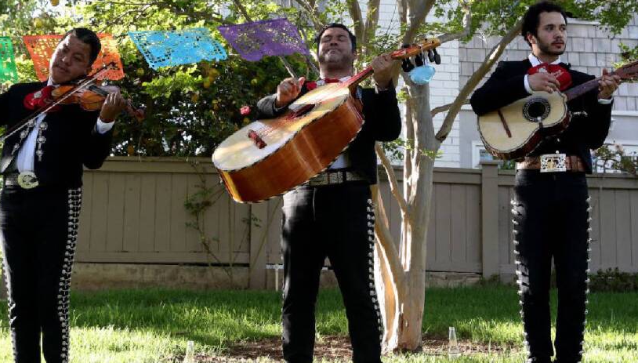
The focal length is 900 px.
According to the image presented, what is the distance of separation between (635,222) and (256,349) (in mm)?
5470

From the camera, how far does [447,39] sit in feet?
20.9

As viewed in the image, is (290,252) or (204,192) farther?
(204,192)

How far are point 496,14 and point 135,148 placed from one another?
14.8 feet

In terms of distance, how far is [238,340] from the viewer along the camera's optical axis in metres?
7.16

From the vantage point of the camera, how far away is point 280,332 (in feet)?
23.9

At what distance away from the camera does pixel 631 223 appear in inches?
410

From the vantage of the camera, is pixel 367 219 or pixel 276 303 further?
pixel 276 303

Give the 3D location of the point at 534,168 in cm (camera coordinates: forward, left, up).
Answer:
(431, -103, 6)

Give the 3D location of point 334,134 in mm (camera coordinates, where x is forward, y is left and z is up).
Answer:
(3973, -67, 207)

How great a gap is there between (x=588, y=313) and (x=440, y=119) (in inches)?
209

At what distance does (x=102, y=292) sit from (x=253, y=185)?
215 inches

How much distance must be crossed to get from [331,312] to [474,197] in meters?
3.00

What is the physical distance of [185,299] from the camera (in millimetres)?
8528

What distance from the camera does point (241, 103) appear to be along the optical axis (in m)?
9.74

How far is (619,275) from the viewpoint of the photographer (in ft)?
32.7

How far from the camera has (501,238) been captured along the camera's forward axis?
10.1m

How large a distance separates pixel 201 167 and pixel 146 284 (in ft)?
4.54

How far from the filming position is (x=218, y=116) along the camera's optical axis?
9.87 metres

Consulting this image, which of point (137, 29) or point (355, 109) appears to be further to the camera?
point (137, 29)

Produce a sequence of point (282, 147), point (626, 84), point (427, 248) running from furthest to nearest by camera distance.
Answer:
point (626, 84), point (427, 248), point (282, 147)

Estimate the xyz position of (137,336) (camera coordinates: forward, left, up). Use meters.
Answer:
(6.93, 1.39, -1.19)

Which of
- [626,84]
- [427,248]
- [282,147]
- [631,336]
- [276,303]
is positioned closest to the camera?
[282,147]
